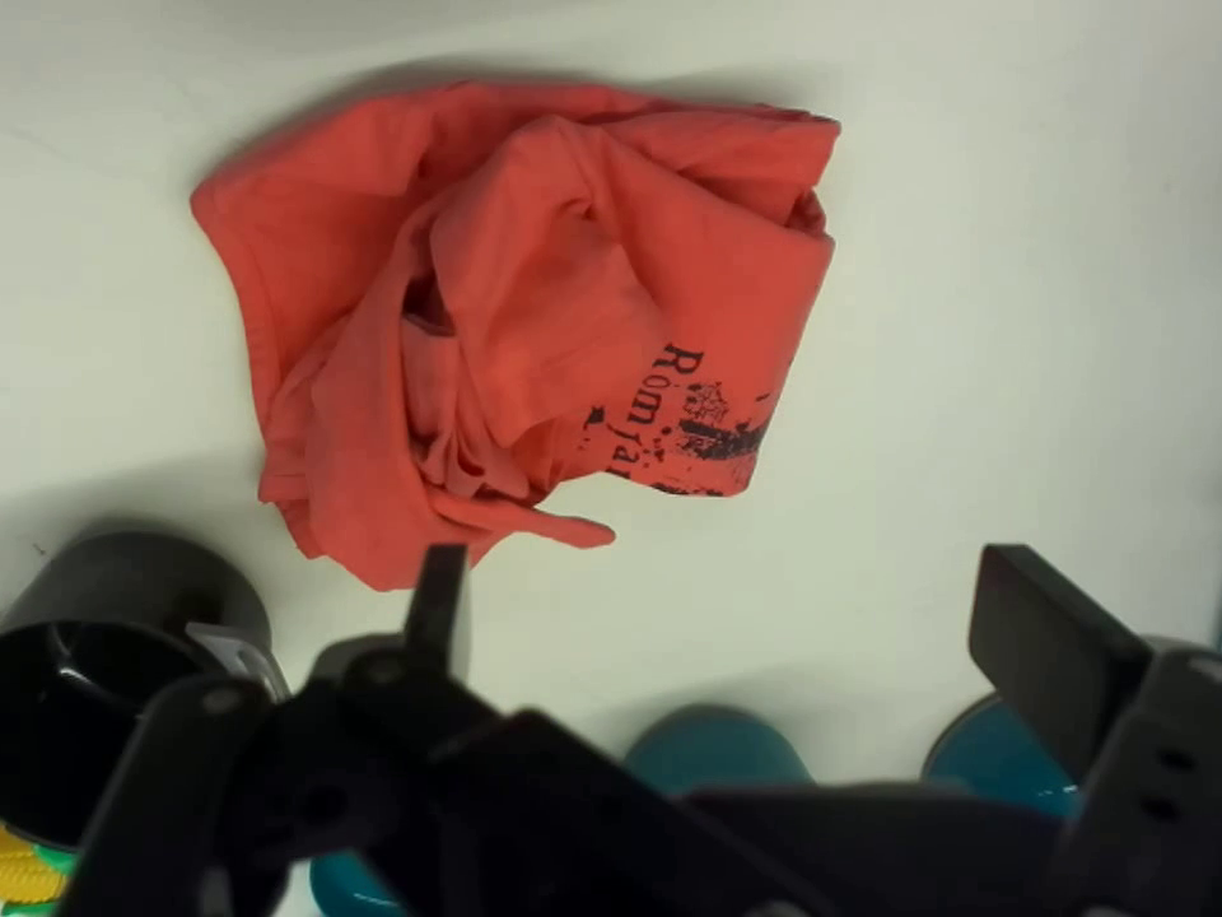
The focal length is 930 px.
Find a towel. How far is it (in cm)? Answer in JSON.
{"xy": [544, 255], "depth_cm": 32.9}
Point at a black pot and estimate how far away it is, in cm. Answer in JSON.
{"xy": [148, 578], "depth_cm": 37.4}
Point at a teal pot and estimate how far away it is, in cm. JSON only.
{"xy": [718, 746], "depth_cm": 47.4}
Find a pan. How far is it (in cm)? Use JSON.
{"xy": [64, 713], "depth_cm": 41.5}
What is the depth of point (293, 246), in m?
0.363
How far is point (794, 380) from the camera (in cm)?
43.0
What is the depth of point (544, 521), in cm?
36.6
